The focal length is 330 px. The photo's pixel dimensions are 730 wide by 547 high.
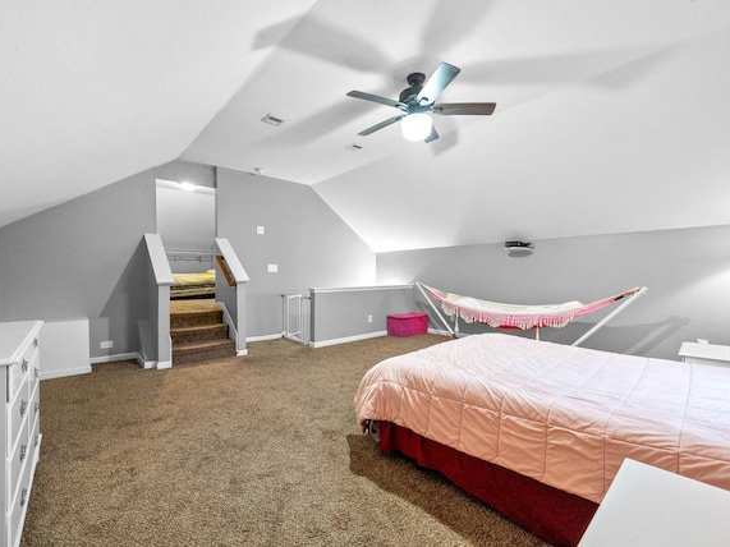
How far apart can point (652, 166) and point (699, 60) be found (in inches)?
37.9

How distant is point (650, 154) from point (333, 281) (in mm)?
4474

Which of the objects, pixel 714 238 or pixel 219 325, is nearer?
pixel 714 238

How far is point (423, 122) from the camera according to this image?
240 cm

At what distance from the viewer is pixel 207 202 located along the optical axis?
542 centimetres

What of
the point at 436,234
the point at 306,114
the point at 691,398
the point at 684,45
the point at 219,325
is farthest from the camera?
the point at 436,234

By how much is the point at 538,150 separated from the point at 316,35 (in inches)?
93.3

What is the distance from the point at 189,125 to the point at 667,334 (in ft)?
16.6

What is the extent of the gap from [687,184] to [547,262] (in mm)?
1612

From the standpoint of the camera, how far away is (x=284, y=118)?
3.05m

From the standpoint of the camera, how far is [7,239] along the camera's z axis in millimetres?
3331

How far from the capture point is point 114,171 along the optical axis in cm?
330

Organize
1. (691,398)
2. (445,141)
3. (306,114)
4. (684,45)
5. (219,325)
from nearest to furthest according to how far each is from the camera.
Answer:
(691,398), (684,45), (306,114), (445,141), (219,325)

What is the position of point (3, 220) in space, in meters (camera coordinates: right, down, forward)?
(-3.39, -0.50, 3.09)

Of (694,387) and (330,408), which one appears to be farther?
(330,408)

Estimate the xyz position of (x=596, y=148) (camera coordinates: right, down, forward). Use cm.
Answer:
(207, -112, 300)

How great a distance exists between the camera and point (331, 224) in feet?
19.4

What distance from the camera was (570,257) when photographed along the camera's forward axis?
4.18 m

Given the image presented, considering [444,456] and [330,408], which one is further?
[330,408]

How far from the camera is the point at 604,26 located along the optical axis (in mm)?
1961

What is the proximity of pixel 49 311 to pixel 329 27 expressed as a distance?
4.00 m

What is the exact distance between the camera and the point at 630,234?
374 centimetres

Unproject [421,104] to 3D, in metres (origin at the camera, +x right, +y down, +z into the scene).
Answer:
(0.39, -1.19, 2.35)
